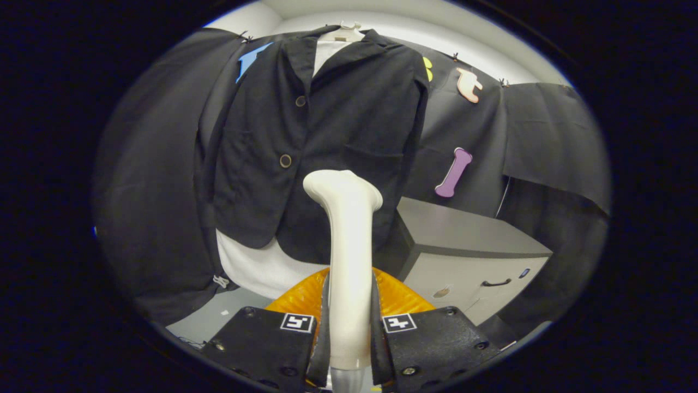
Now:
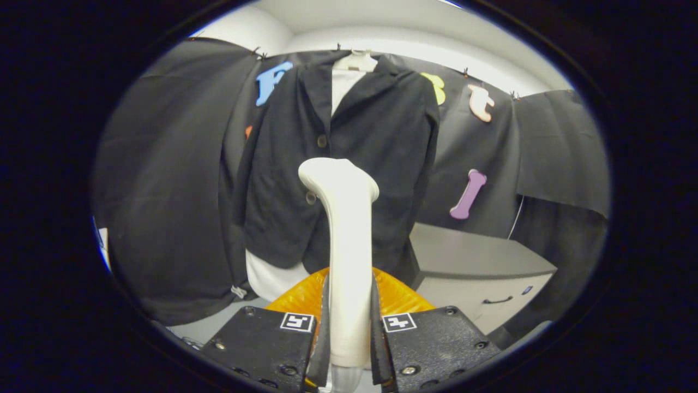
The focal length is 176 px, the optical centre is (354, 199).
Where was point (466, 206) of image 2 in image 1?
[451, 184]
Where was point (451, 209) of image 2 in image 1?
[437, 187]
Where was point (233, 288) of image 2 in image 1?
[215, 278]
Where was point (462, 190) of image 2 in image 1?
[448, 168]
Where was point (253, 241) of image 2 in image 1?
[222, 217]
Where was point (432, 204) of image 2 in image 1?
[417, 180]
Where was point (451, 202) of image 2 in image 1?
[437, 178]
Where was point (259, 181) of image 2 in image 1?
[230, 148]
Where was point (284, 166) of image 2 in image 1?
[258, 128]
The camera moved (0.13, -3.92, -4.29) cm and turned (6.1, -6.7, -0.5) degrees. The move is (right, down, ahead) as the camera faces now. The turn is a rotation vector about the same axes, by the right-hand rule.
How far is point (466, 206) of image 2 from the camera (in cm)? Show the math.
Match in image 1: (451, 184)
Lens distortion: too large to triangulate
Estimated depth ≈ 79.9 cm
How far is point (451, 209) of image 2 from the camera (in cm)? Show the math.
Match in image 1: (437, 187)
Lens distortion: too large to triangulate
Estimated depth ≈ 81.2 cm
